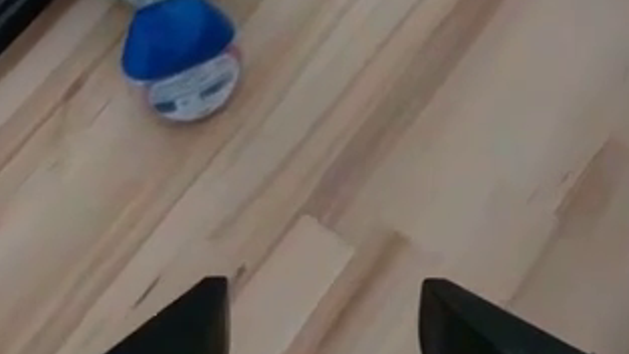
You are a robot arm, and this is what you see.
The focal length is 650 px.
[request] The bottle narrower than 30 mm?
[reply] no
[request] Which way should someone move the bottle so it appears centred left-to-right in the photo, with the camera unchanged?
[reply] right
